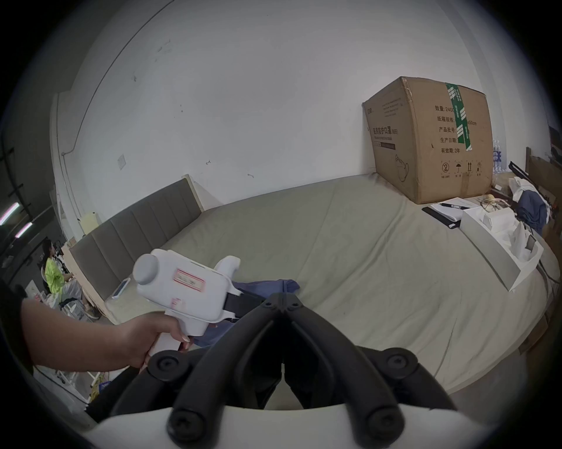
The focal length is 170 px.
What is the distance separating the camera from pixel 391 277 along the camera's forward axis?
304mm

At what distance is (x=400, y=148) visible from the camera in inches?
21.89

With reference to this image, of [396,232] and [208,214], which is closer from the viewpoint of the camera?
[396,232]

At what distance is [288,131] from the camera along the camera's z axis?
103.0cm

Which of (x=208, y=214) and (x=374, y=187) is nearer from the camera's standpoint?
(x=374, y=187)

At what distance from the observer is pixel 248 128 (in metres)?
1.06

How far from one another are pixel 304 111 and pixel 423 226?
38.61 inches

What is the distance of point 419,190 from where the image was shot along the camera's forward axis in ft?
1.63

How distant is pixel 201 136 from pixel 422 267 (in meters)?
1.54

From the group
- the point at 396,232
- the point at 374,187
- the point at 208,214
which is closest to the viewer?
the point at 396,232

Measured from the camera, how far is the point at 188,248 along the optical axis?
77.4 cm

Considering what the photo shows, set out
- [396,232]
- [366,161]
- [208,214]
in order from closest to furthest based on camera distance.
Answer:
1. [396,232]
2. [366,161]
3. [208,214]

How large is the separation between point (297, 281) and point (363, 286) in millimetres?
157

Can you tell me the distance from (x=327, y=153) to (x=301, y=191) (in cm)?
34.9

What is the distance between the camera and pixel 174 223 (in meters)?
1.11

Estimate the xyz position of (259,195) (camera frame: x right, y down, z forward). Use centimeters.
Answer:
(-16.3, -23.1, 127.3)

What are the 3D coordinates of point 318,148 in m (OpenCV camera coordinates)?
(0.256, -0.523, 1.052)

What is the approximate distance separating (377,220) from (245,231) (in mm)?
540

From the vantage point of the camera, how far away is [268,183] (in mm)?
1245

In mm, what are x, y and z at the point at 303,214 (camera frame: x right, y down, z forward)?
(99, -44, 717)

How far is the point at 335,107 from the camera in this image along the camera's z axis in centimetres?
88.3

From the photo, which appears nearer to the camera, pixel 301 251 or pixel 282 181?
pixel 301 251

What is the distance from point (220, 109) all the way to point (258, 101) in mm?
304
